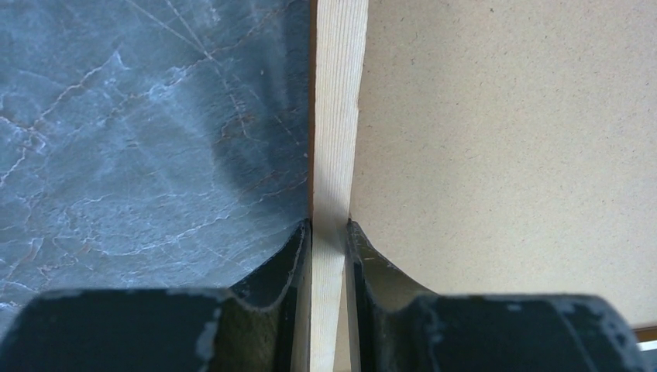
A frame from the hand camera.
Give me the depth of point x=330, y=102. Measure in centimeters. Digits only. 12
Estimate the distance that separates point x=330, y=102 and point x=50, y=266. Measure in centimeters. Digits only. 15
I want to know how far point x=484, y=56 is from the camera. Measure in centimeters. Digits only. 13
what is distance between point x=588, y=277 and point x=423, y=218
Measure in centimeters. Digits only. 13
